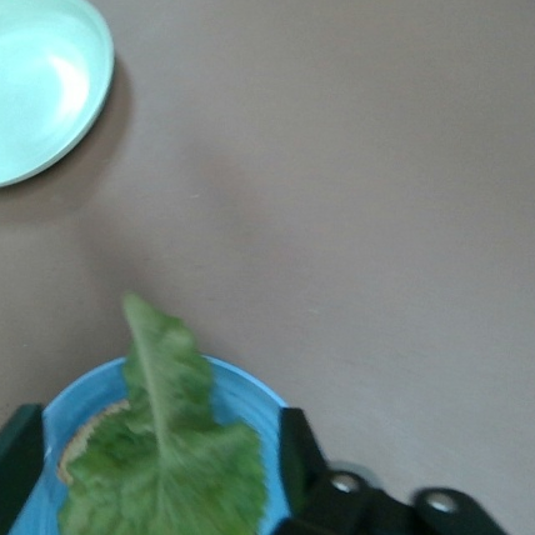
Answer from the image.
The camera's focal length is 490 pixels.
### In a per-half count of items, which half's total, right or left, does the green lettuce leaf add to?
left

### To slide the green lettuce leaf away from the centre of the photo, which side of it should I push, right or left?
right

